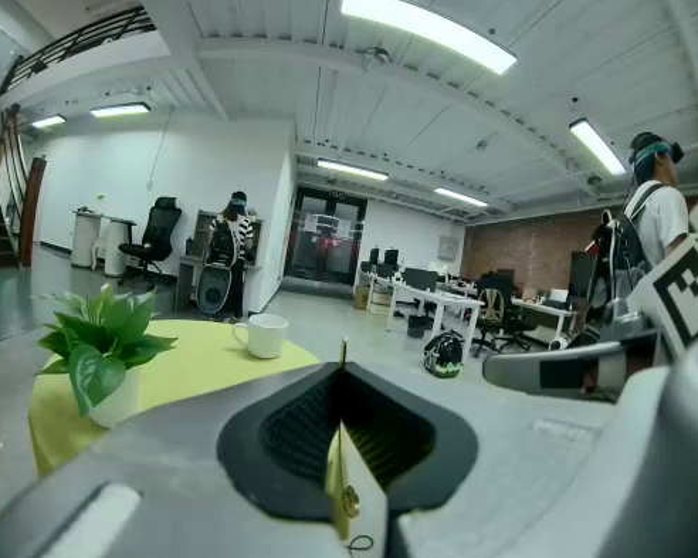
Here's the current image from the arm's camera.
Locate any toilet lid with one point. I can't find the toilet lid in this picture.
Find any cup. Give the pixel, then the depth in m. (261, 335), 0.47 m
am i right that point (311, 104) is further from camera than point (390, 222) No.
